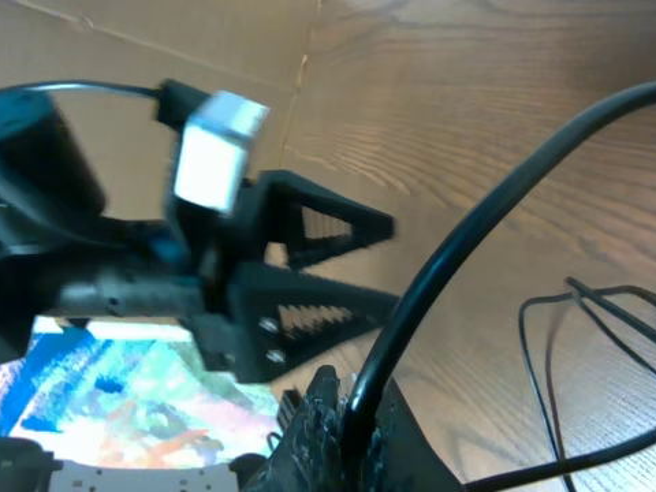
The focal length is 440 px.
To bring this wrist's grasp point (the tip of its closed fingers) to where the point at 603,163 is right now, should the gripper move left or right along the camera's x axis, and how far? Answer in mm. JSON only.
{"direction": "right", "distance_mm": 221}

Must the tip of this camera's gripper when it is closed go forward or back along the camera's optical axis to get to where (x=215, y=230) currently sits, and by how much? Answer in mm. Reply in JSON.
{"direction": "forward", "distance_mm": 123}

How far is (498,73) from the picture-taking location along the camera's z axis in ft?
1.530

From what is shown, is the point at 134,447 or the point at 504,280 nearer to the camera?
the point at 504,280

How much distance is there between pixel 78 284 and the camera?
235mm

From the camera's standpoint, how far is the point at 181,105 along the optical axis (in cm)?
20.0

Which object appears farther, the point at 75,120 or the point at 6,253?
the point at 75,120

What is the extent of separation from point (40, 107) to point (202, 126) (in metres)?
0.086

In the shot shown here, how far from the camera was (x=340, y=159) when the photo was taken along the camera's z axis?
0.758 metres

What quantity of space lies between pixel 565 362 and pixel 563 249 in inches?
3.71

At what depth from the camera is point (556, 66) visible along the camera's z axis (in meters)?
0.403

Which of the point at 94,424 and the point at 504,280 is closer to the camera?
the point at 504,280

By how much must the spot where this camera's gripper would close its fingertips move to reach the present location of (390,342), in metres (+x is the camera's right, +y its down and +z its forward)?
(0.010, -0.015, -0.006)

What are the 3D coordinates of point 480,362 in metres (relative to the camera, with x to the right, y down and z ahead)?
(0.150, 0.115, 0.432)

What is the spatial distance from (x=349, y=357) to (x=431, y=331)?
18.0 centimetres

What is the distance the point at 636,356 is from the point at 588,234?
9.9 cm

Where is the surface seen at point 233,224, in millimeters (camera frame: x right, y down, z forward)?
(-48, -11, 225)

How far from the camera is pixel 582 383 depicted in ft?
1.114

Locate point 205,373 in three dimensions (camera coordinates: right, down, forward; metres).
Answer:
(-0.307, 0.322, 1.127)

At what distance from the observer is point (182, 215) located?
209 millimetres

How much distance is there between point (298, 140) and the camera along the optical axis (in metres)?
0.945

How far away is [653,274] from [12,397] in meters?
1.164

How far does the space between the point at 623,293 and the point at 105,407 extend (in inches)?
43.27

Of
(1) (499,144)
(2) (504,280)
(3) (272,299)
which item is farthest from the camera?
(1) (499,144)

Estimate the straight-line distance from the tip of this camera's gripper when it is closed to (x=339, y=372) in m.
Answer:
0.585

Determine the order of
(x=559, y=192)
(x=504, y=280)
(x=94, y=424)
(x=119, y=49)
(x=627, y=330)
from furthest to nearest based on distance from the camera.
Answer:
(x=94, y=424) → (x=119, y=49) → (x=504, y=280) → (x=559, y=192) → (x=627, y=330)

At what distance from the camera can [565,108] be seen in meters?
0.389
